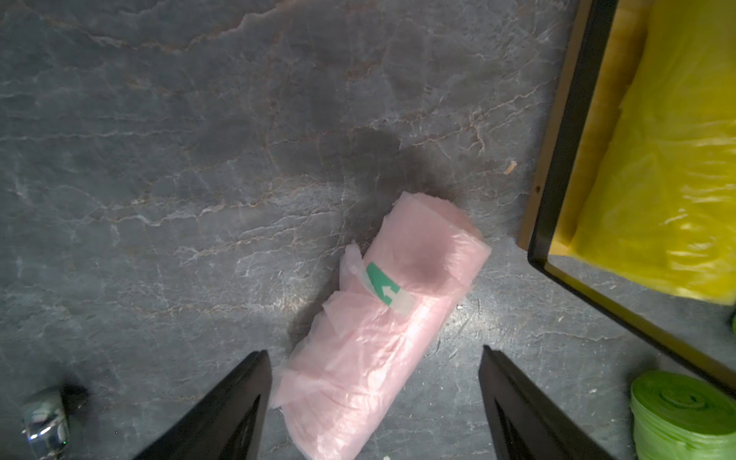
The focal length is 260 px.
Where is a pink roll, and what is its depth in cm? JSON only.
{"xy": [341, 379], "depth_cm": 12.6}
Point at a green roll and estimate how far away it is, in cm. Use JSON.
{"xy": [668, 435], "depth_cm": 17.9}
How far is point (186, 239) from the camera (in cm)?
14.7
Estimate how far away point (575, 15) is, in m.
0.139
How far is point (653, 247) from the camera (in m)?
0.118
